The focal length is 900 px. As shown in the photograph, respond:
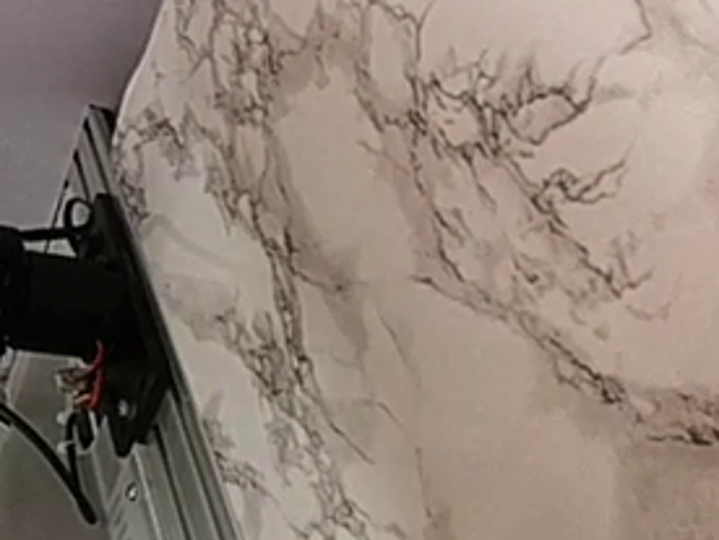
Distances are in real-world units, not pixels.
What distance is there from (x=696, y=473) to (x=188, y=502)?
11.11 inches

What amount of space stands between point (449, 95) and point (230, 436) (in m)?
0.19

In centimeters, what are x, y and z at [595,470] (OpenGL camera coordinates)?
(6.2, -5.0, -22.5)

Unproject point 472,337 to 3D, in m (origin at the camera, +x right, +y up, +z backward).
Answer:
(0.035, -0.020, -0.276)

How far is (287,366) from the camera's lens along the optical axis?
36.5cm

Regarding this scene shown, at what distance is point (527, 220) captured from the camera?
0.862ft

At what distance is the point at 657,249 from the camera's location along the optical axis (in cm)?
22.2

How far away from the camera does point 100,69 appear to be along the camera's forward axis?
669 millimetres

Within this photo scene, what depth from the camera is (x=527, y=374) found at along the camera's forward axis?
253mm

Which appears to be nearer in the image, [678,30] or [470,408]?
[678,30]

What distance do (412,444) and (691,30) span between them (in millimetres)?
154

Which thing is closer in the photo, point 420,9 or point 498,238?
point 498,238

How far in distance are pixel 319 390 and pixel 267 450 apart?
45mm

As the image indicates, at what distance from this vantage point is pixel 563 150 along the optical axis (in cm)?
25.5

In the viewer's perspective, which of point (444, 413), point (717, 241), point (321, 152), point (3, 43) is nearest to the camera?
point (717, 241)

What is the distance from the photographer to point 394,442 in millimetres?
298

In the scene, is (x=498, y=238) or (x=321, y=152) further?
(x=321, y=152)

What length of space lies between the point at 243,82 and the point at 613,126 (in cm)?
25.1

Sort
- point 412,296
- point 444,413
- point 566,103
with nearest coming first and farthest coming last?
point 566,103, point 444,413, point 412,296

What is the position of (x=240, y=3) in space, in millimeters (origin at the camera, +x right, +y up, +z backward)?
(-60, 143, -466)

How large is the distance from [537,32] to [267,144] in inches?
6.98

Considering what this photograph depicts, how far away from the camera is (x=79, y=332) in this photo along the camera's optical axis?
0.51 meters

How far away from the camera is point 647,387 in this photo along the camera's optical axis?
0.22 meters
